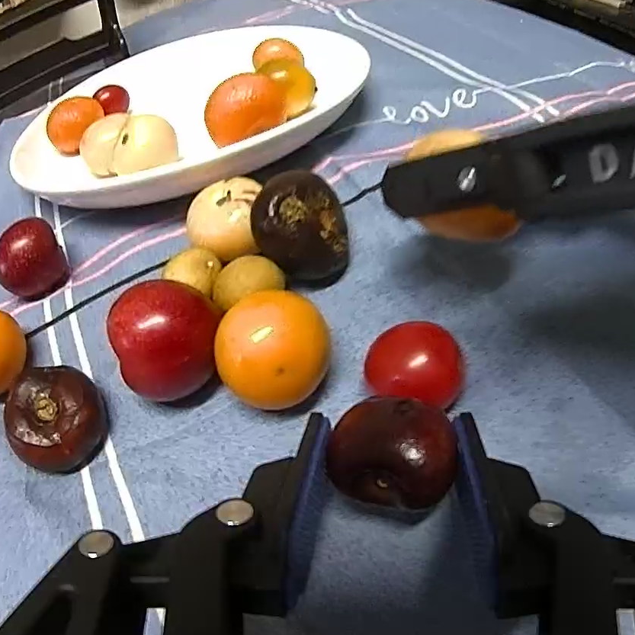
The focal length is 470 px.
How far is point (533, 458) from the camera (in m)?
0.137
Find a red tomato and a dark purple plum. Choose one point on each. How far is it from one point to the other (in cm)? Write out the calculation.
Red tomato: at (412, 362), depth ≈ 13.9 cm
Dark purple plum: at (392, 461), depth ≈ 10.6 cm
Difference across the image ≈ 2.1 cm
Depth difference = 13.9 - 10.6 = 3.3 cm
Total distance = √(difference across the image² + depth difference²) = √(2.1² + 3.3²) = 3.9 cm
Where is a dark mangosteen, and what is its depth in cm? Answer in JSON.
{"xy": [52, 419], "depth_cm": 12.9}
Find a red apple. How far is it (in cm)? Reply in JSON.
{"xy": [161, 340], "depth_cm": 13.4}
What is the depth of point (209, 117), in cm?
22.1
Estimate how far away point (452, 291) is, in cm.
18.7
